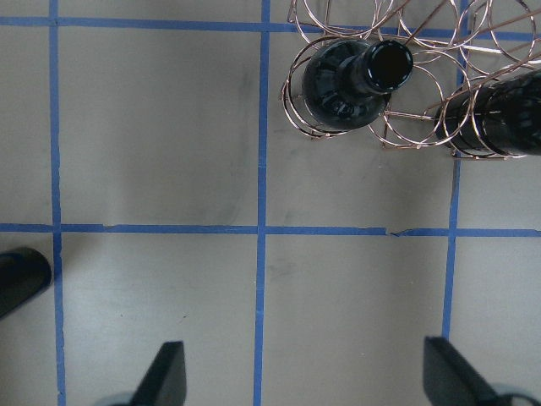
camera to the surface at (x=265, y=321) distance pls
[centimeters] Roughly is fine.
49 cm
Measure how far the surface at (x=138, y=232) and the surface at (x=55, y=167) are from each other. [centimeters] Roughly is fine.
12 cm
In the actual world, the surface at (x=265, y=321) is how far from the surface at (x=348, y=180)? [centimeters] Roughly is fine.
20 cm
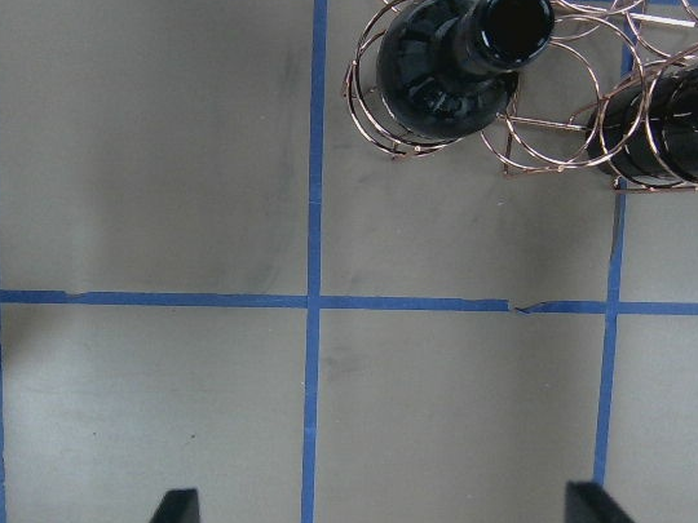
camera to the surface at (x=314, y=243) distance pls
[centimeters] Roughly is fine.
46 cm
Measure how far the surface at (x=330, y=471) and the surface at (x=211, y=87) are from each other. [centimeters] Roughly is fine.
31 cm
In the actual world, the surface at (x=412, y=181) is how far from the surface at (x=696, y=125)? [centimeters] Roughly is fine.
19 cm
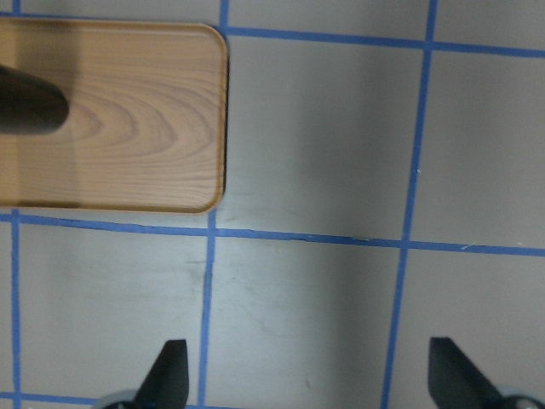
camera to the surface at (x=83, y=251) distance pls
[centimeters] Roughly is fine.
49 cm
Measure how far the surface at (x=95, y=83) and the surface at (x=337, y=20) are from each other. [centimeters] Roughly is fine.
29 cm
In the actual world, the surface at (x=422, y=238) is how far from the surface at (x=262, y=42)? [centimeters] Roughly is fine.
31 cm
